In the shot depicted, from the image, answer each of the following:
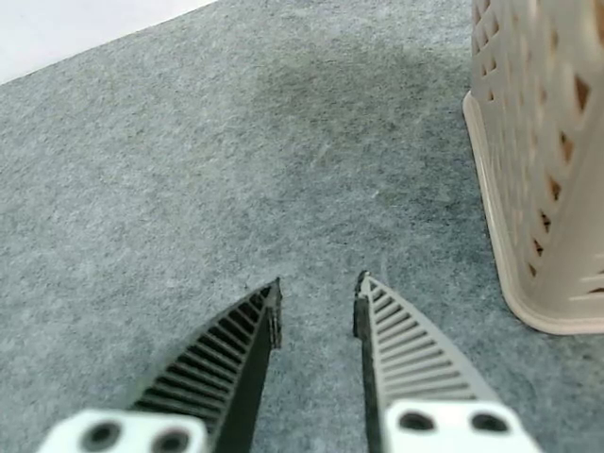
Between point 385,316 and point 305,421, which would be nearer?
point 385,316

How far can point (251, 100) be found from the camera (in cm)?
28.5

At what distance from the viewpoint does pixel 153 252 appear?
23.8 cm

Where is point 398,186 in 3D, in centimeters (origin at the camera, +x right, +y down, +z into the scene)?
(4.8, -2.0, 21.2)

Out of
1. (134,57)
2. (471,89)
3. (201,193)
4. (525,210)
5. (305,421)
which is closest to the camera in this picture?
(525,210)

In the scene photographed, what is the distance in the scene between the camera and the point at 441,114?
0.228 meters

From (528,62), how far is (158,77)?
28.8 centimetres

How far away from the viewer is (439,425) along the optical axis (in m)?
0.072

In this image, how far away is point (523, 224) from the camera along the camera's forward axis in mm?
144

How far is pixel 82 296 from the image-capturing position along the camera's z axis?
23.6cm

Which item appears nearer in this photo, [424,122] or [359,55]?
[424,122]

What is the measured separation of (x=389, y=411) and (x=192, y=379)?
0.133 feet

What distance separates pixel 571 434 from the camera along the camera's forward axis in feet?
0.456

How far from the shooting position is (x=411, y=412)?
74 mm

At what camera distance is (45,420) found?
202 millimetres

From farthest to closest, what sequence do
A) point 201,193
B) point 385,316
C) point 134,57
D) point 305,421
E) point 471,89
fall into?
point 134,57, point 201,193, point 471,89, point 305,421, point 385,316

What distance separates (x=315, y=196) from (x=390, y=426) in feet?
0.527

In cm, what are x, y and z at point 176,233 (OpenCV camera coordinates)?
(-7.1, 0.4, 24.1)

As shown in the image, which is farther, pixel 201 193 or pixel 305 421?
pixel 201 193

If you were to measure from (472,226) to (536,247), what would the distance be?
0.055 m

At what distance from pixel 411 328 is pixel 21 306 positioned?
0.238 metres

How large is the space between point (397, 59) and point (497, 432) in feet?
0.775

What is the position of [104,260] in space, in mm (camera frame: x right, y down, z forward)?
(-114, 20, 246)
